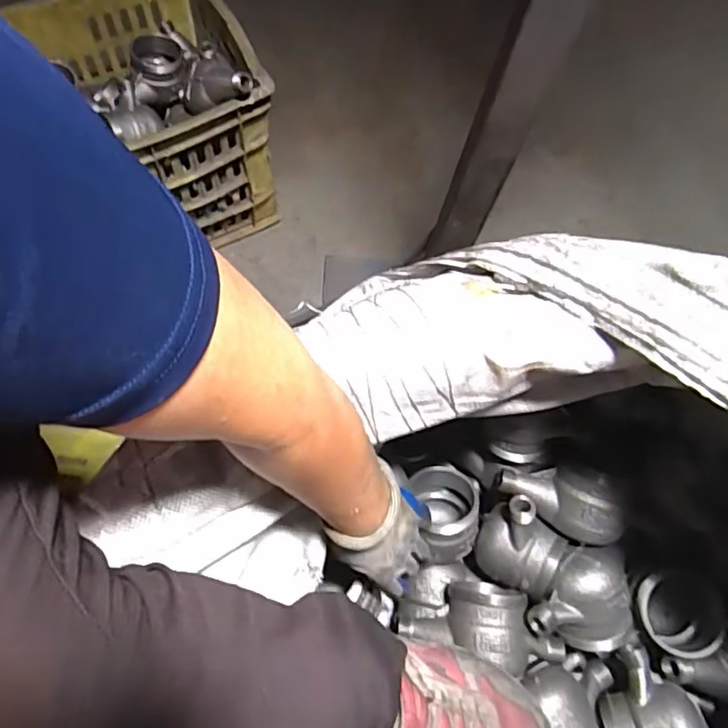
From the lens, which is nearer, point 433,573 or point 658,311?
point 658,311

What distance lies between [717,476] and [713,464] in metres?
0.012

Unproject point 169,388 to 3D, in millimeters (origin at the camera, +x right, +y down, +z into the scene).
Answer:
(-71, 9, 206)

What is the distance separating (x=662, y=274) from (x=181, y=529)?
1.192ft

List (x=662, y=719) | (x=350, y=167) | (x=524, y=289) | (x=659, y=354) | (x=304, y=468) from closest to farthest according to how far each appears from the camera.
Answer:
(x=304, y=468) < (x=659, y=354) < (x=524, y=289) < (x=662, y=719) < (x=350, y=167)

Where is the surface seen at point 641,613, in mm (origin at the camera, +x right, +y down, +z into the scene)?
(274, 247, 592)

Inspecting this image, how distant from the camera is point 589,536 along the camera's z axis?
1.875 feet

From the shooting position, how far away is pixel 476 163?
58.8 centimetres

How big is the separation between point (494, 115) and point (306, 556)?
0.431m

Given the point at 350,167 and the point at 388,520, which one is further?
the point at 350,167

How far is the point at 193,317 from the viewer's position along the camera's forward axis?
19.9 centimetres

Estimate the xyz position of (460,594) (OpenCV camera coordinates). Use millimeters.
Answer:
(96, 230, 587)

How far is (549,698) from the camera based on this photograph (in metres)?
0.544

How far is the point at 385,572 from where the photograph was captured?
498mm

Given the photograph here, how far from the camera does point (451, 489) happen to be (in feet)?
2.190

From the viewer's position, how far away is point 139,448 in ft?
1.331

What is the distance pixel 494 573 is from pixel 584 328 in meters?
0.330

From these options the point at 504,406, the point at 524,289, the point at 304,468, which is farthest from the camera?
the point at 504,406

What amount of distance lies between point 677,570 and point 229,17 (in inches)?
36.66

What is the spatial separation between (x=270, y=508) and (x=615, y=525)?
33.8 cm

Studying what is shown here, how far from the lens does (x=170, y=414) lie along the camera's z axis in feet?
0.736

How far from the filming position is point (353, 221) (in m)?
1.086

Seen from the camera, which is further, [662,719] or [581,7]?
[662,719]
